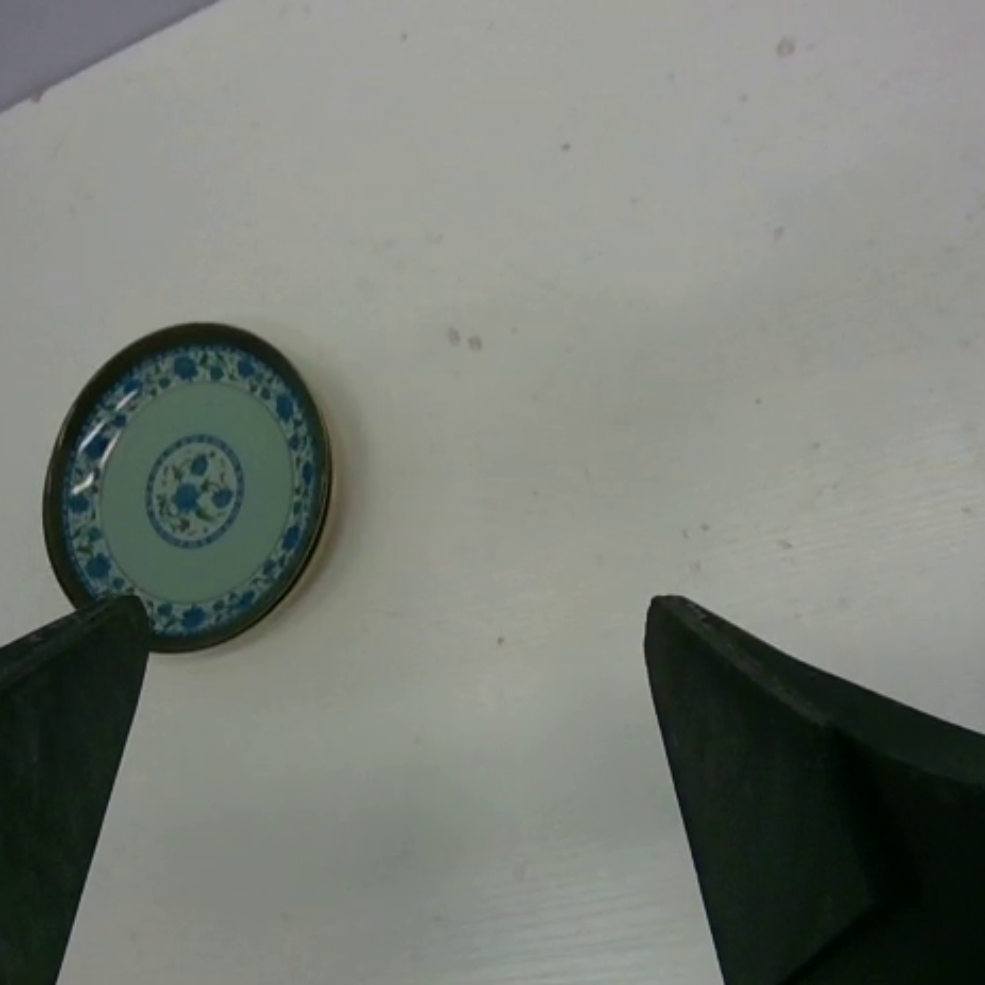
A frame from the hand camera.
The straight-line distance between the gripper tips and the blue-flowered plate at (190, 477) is 271 mm.
